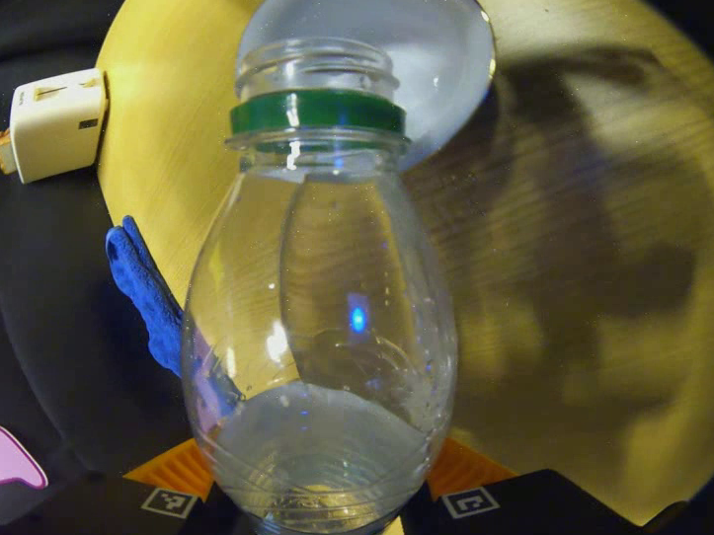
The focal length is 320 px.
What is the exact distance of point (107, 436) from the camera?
0.878 feet

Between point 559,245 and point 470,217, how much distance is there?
4.1 cm

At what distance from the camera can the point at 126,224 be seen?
321 mm

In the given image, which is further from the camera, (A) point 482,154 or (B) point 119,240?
(B) point 119,240

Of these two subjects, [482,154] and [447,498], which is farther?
[482,154]

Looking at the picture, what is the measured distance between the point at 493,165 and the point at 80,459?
544 millimetres

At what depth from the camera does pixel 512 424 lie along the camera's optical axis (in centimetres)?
15.4

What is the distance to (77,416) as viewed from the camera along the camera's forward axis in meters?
0.25

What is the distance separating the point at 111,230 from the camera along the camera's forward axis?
0.32m

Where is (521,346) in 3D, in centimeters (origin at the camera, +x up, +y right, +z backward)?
(-4.3, 8.3, -13.7)

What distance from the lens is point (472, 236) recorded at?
0.435 feet

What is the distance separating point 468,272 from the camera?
0.14 m

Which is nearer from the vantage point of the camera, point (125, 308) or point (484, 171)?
point (484, 171)

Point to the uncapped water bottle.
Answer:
(320, 312)

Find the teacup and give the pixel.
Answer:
(416,45)

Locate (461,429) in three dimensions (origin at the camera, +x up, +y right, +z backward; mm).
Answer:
(-120, 74, -176)

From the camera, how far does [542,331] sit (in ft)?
0.42

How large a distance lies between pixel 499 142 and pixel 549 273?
0.211ft

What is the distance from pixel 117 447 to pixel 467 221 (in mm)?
499
